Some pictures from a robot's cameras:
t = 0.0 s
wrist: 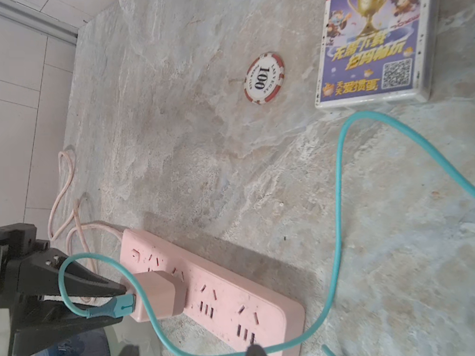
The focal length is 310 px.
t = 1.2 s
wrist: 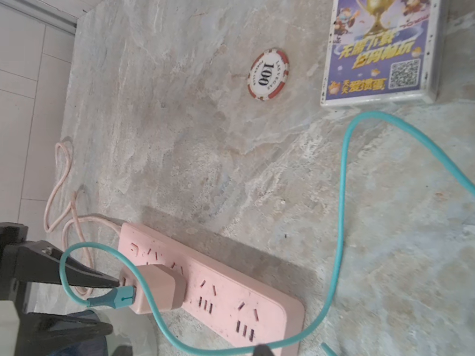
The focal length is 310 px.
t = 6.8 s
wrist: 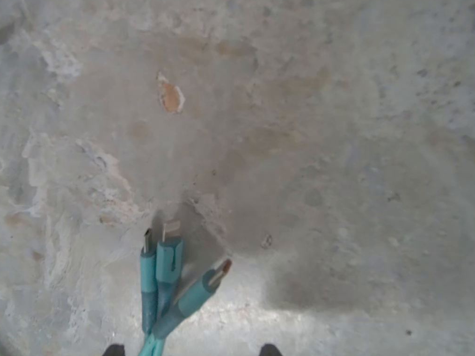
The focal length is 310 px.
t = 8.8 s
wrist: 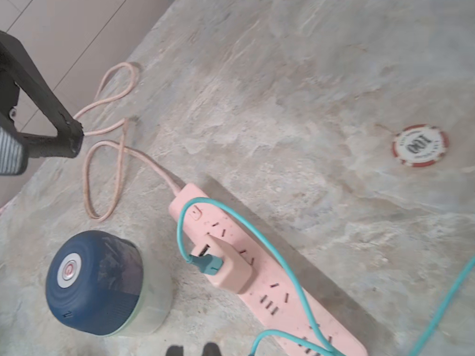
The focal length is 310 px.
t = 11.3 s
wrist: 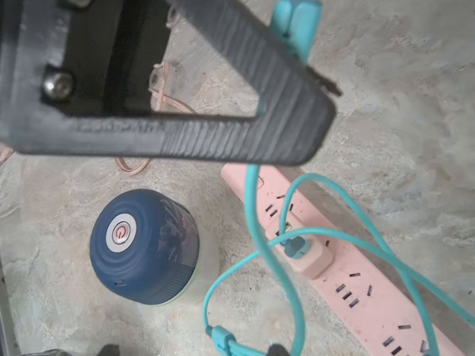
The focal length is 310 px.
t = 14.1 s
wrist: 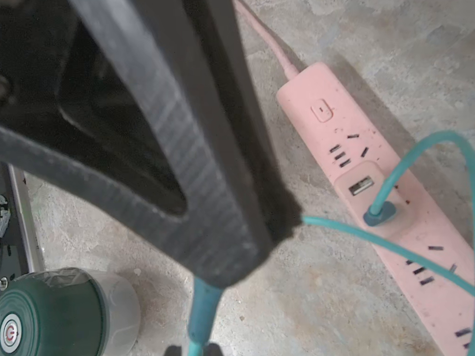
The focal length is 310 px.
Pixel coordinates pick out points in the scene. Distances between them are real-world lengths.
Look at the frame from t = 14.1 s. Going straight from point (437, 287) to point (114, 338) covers 9.5 inches.
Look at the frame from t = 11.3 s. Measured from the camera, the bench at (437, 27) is 13.7 inches away.
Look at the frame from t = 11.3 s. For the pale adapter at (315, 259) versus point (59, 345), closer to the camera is the pale adapter at (315, 259).
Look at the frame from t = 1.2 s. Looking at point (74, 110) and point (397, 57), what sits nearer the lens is point (397, 57).
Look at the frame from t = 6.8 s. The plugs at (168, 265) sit 4.3 inches from the camera.
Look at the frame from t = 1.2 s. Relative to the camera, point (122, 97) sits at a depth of 18.0 inches.
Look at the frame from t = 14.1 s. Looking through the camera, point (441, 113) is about 10.2 inches away.
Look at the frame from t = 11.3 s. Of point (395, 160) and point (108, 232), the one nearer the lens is point (108, 232).
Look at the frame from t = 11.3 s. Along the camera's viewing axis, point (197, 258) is 10.4 inches out.
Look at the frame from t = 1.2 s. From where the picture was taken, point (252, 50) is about 11.7 inches away.
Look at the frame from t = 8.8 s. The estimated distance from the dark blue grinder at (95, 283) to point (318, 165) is 9.6 inches.
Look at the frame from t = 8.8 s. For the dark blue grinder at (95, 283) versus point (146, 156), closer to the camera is the dark blue grinder at (95, 283).
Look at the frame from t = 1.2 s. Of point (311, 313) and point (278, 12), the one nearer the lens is point (311, 313).
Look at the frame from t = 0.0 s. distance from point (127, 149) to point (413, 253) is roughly 14.4 inches
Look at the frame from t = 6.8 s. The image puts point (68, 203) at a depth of 4.5 inches.
